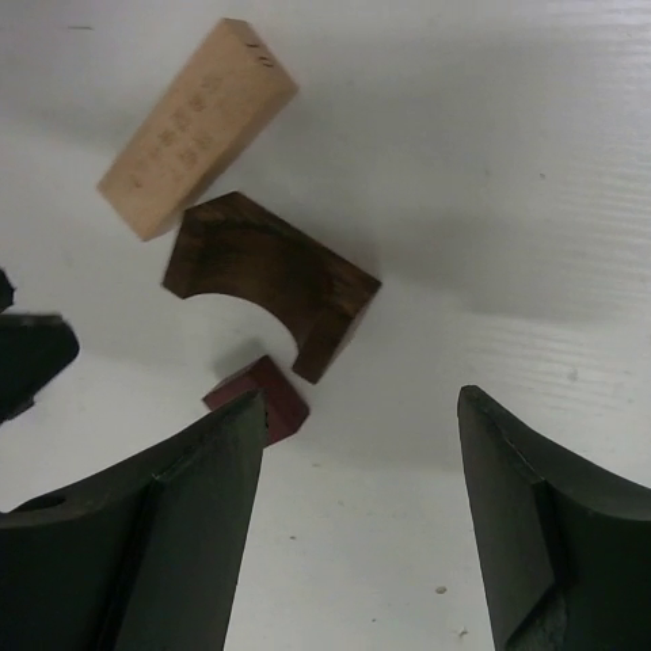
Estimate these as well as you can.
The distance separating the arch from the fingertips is 1.9 inches.
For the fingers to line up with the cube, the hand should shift 1.2 inches left.
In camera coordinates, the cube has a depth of 7.9 inches.
